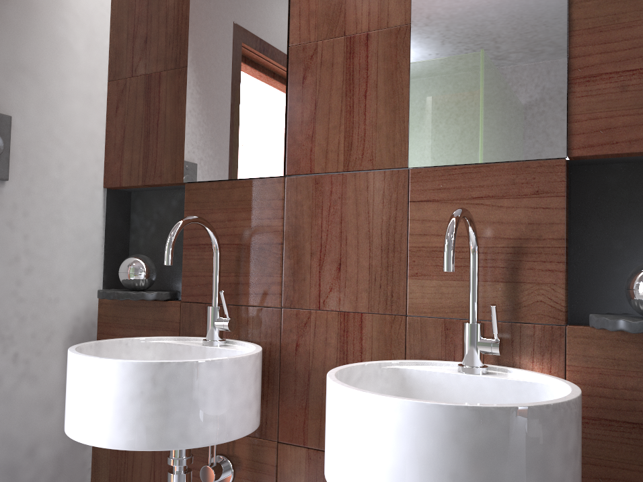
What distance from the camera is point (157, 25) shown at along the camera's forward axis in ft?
5.50

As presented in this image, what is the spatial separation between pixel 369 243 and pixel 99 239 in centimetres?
86

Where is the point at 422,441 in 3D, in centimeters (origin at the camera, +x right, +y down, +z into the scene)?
(14, 28, 82)

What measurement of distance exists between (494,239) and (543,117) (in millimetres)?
254

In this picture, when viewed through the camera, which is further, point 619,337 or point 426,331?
point 426,331

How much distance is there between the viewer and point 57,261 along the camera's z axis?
1.61 meters

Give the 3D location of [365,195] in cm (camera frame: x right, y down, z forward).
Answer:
(10, -10, 134)

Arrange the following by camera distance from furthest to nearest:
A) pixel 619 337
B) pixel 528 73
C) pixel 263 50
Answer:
pixel 263 50, pixel 528 73, pixel 619 337

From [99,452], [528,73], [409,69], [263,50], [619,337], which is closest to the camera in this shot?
[619,337]

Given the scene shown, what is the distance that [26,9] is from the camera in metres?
1.53

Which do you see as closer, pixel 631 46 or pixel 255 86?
pixel 631 46

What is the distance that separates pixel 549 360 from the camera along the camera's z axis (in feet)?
3.73

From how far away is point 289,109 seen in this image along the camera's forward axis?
145cm

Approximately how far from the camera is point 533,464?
822 mm

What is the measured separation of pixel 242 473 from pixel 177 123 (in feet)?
3.03

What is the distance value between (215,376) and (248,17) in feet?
2.98

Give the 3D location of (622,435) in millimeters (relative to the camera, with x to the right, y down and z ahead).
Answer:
(538, 349, 1073)

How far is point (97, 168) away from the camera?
172 cm

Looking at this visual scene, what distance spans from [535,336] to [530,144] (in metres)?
0.37

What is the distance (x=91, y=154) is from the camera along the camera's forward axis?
1.71 m

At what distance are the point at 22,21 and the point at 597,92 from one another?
1372mm

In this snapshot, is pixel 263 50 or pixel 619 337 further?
pixel 263 50

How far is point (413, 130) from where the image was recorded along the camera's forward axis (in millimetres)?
1288
